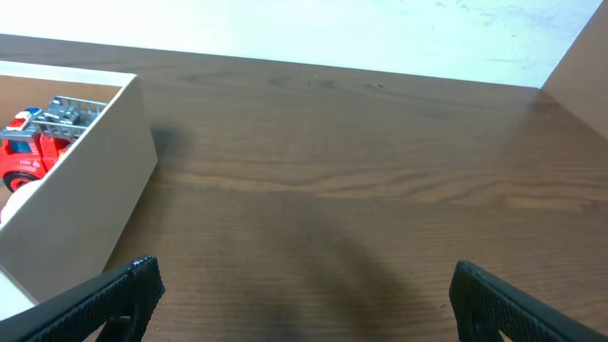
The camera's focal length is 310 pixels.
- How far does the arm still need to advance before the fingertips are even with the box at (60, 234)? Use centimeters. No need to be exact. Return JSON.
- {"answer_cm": 8}
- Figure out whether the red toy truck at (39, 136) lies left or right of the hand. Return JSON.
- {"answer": "left"}
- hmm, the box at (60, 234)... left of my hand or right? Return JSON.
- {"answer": "left"}
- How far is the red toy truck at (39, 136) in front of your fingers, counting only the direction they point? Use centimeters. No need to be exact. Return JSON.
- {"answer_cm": 16}
